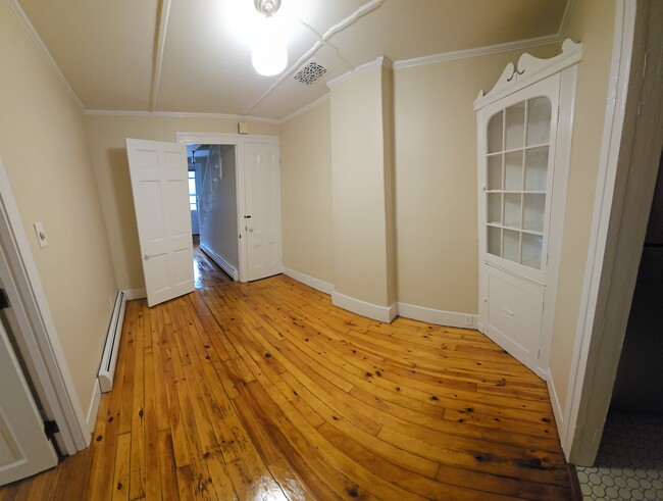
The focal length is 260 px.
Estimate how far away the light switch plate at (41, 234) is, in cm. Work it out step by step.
Edges: (37, 222), (44, 247)
Physical span ≈ 14.8 cm
Span in pixels = √((44 - 37)² + (247 - 222)²) = 26 px
Distance = focal length · physical span / span in pixels = 260 · 14.8 / 26 = 148.0 cm
